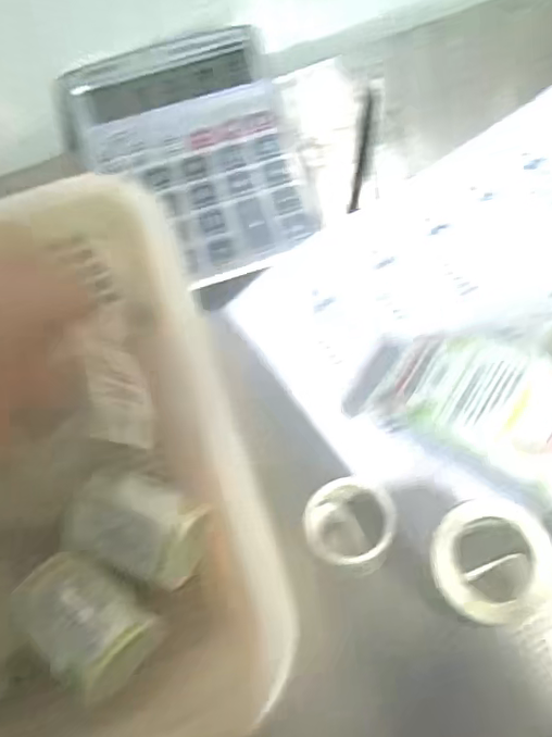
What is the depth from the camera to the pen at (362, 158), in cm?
42.1
